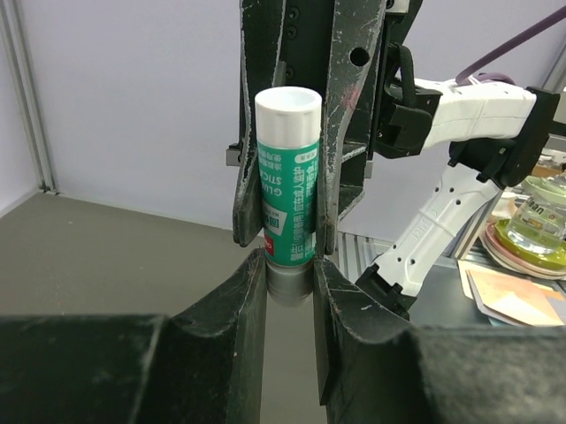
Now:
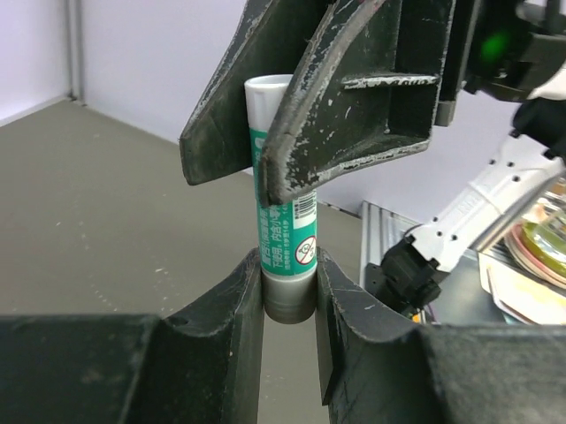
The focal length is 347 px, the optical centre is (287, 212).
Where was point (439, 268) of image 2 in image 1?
[402, 292]
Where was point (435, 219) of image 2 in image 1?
[394, 246]
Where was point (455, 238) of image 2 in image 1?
[413, 261]
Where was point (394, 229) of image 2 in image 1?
[370, 253]
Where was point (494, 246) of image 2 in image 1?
[472, 250]
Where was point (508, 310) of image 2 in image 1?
[492, 313]
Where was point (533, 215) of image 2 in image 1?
[505, 212]
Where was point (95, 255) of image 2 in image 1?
hidden
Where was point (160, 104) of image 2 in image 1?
[128, 179]
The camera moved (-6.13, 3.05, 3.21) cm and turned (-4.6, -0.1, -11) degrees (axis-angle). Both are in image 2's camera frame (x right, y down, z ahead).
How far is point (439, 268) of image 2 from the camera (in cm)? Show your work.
Match in image 1: (402, 292)
Lens distortion: small
Without the rotation = (402, 292) rotated by (4.6, 0.1, 11) degrees = (386, 283)
Parallax in x = 386 - 439 = -53 px
Pixels from centre = 386 - 287 = 99 px
Depth = (focal length * move right - pixels from centre * move ahead) / parallax = (347 * (-6.13) - 99 * 3.21) / (-53) = (-2127.11 - 317.79) / (-53) = -2444.9 / (-53) = 46.1 cm
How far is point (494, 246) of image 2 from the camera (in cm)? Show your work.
Match in image 1: (472, 250)
Lens distortion: small
Without the rotation = (472, 250) rotated by (4.6, 0.1, 11) degrees = (463, 256)
Parallax in x = 463 - 494 = -31 px
Pixels from centre = 463 - 287 = 176 px
Depth = (focal length * move right - pixels from centre * move ahead) / parallax = (347 * (-6.13) - 176 * 3.21) / (-31) = (-2127.11 - 564.96) / (-31) = -2692.07 / (-31) = 86.8 cm
